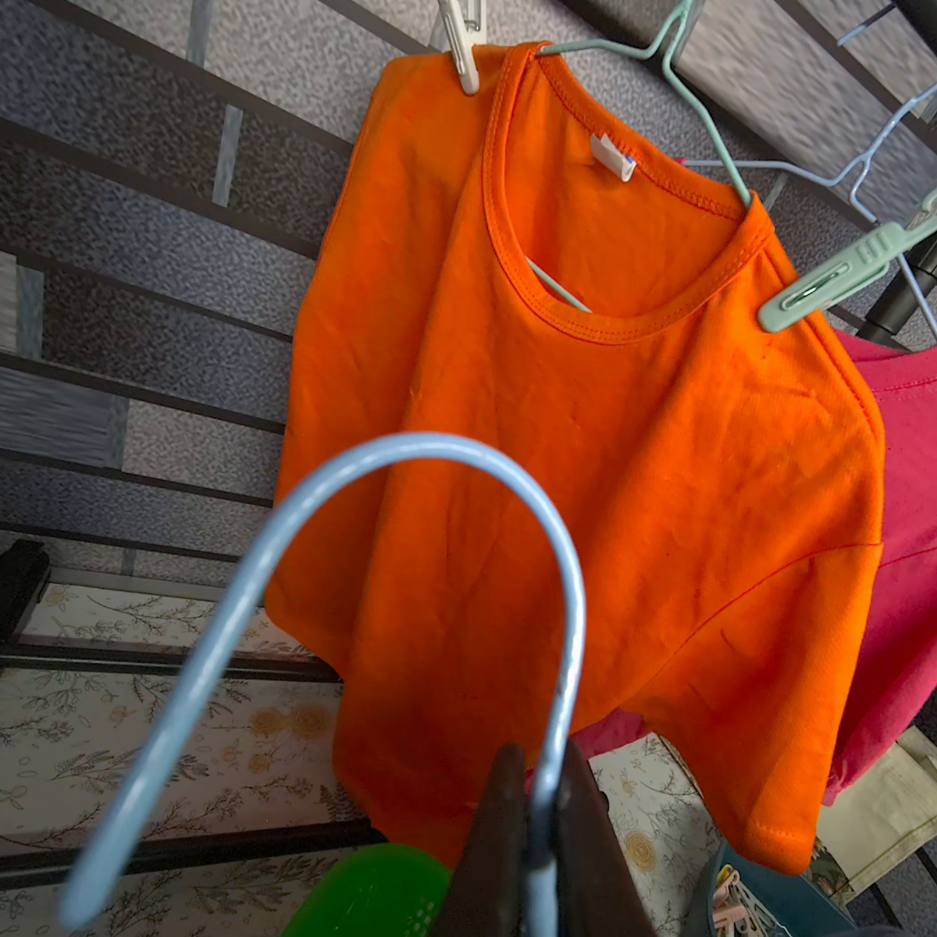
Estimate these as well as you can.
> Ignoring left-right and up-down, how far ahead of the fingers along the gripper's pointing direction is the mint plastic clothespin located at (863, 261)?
17 cm
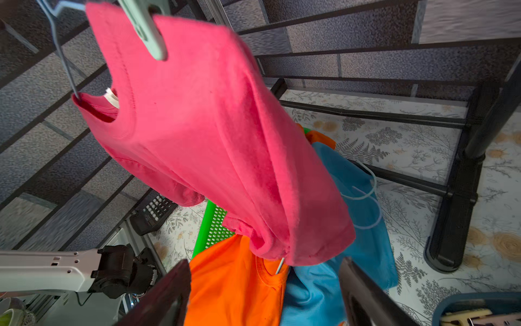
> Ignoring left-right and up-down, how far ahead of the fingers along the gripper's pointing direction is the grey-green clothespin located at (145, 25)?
6 cm
